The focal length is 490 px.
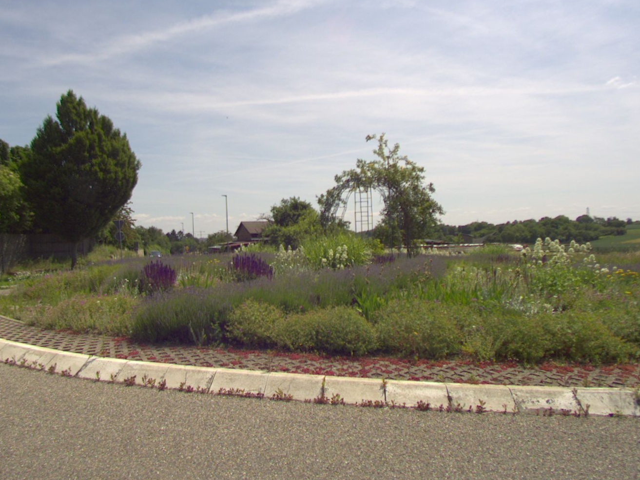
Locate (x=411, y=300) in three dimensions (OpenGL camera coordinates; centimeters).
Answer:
(105, -69, -590)

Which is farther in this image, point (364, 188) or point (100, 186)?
point (100, 186)

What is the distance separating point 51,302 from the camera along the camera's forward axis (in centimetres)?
980

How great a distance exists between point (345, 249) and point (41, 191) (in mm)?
22590

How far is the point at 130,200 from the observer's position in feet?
98.1

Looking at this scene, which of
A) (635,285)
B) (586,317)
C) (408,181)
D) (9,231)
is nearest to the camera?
(586,317)

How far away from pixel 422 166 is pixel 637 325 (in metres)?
9.83

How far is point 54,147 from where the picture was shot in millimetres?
26623

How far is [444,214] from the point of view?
15.4 metres

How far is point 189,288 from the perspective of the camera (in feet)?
23.2

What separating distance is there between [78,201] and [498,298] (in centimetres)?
2663

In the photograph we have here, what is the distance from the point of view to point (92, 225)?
91.2ft

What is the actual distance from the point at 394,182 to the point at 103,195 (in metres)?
19.9

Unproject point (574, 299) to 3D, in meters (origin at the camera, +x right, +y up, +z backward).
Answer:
(3.04, -0.70, -6.34)

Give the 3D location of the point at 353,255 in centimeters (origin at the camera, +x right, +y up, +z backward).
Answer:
(65, -29, -1005)

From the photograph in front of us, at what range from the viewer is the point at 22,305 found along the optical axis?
9461mm

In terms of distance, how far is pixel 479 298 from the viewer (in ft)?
20.4

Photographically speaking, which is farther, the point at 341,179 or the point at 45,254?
the point at 45,254

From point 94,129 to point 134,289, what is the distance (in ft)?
78.3

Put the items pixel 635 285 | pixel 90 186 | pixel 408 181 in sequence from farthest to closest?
pixel 90 186 → pixel 408 181 → pixel 635 285

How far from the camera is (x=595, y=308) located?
6.59 m

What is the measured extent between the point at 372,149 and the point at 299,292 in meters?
10.3

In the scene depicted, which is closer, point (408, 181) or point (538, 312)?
point (538, 312)
